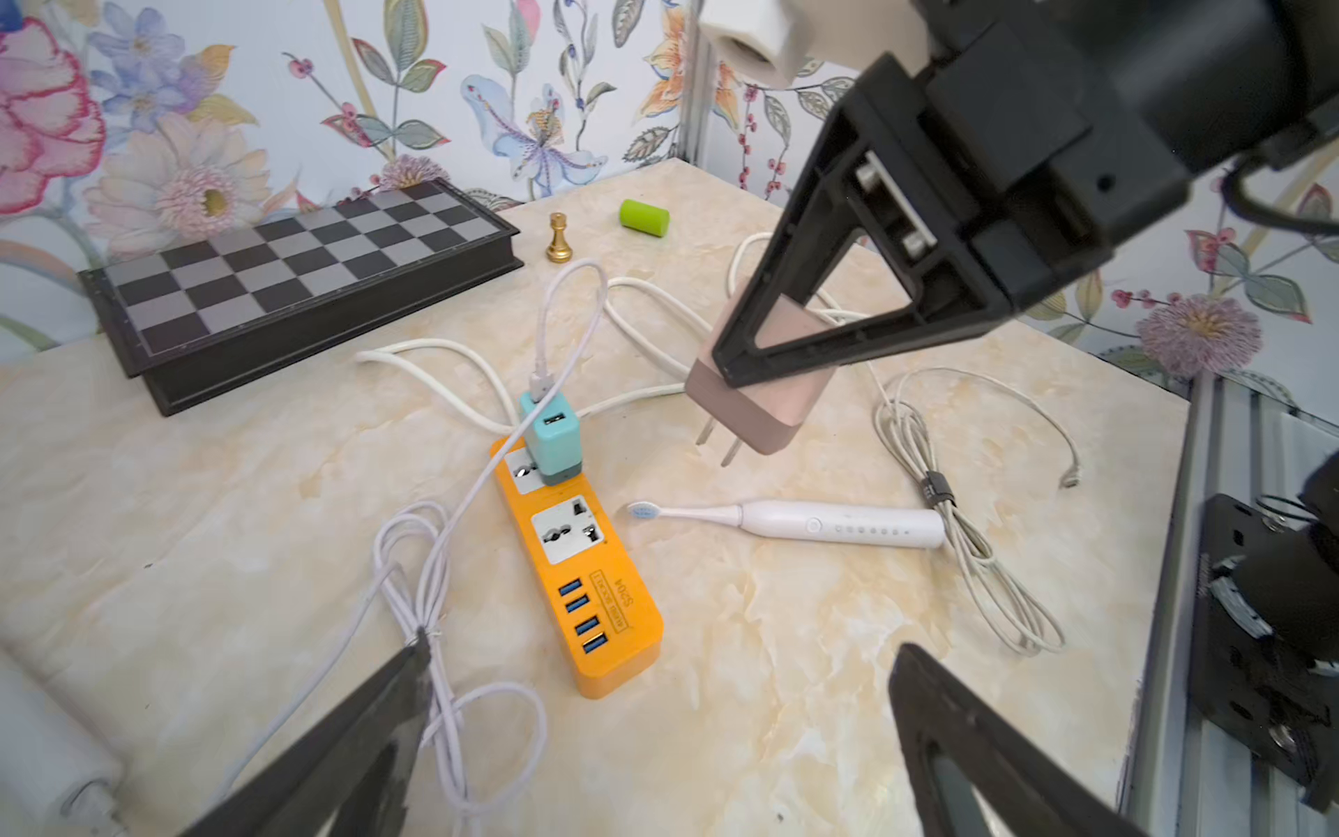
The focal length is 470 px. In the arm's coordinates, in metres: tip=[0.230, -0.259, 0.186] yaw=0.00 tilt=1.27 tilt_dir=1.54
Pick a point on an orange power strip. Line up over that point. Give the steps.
Orange power strip: pixel (636, 629)
Where the gripper would land: (629, 815)
Offset right in the picture ≈ -0.001 m
Offset up in the picture ≈ 0.067 m
Picture right, in the arm's axes = (cos(yaw), sin(yaw)) = (cos(0.00), sin(0.00)) = (1.000, 0.000)
Picture up, in the arm's axes = (-sin(yaw), cos(yaw)) = (0.000, 1.000)
Move = offset right * picture right + offset up * picture up = -0.001 * (1.000, 0.000) + 0.067 * (0.000, 1.000) = (-0.001, 0.067) m
Goal = tip + move = (0.230, -0.259) + (-0.001, 0.067) = (0.229, -0.192) m
Distance to move = sqrt((-0.001)^2 + 0.067^2) = 0.067 m
Lined up before moving (within 0.02 m)? 0.067 >= 0.02, so no
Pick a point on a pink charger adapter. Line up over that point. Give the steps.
Pink charger adapter: pixel (761, 406)
Where the gripper would land: (629, 815)
Offset right in the picture ≈ 0.032 m
Offset up in the picture ≈ 0.076 m
Picture right, in the arm's axes = (cos(yaw), sin(yaw)) = (cos(0.00), sin(0.00)) = (1.000, 0.000)
Picture up, in the arm's axes = (-sin(yaw), cos(yaw)) = (0.000, 1.000)
Move = offset right * picture right + offset up * picture up = 0.032 * (1.000, 0.000) + 0.076 * (0.000, 1.000) = (0.032, 0.076) m
Goal = tip + move = (0.230, -0.259) + (0.032, 0.076) = (0.262, -0.183) m
Distance to move = sqrt(0.032^2 + 0.076^2) = 0.082 m
Lined up before moving (within 0.02 m)? 0.082 >= 0.02, so no
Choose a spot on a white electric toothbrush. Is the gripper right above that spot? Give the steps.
White electric toothbrush: pixel (835, 524)
Where the gripper would land: (629, 815)
Offset right in the picture ≈ 0.126 m
Offset up in the picture ≈ 0.137 m
Picture right, in the arm's axes = (cos(yaw), sin(yaw)) = (cos(0.00), sin(0.00)) = (1.000, 0.000)
Picture up, in the arm's axes = (-sin(yaw), cos(yaw)) = (0.000, 1.000)
Move = offset right * picture right + offset up * picture up = 0.126 * (1.000, 0.000) + 0.137 * (0.000, 1.000) = (0.126, 0.137) m
Goal = tip + move = (0.230, -0.259) + (0.126, 0.137) = (0.356, -0.122) m
Distance to move = sqrt(0.126^2 + 0.137^2) = 0.186 m
Lined up (within 0.02 m)? 0.186 >= 0.02, so no
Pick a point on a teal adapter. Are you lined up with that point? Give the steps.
Teal adapter: pixel (552, 441)
Where the gripper would land: (629, 815)
Offset right in the picture ≈ -0.054 m
Offset up in the picture ≈ 0.146 m
Picture right, in the arm's axes = (cos(yaw), sin(yaw)) = (cos(0.00), sin(0.00)) = (1.000, 0.000)
Picture up, in the arm's axes = (-sin(yaw), cos(yaw)) = (0.000, 1.000)
Move = offset right * picture right + offset up * picture up = -0.054 * (1.000, 0.000) + 0.146 * (0.000, 1.000) = (-0.054, 0.146) m
Goal = tip + move = (0.230, -0.259) + (-0.054, 0.146) = (0.176, -0.113) m
Distance to move = sqrt((-0.054)^2 + 0.146^2) = 0.156 m
Lined up (within 0.02 m)? 0.156 >= 0.02, so no
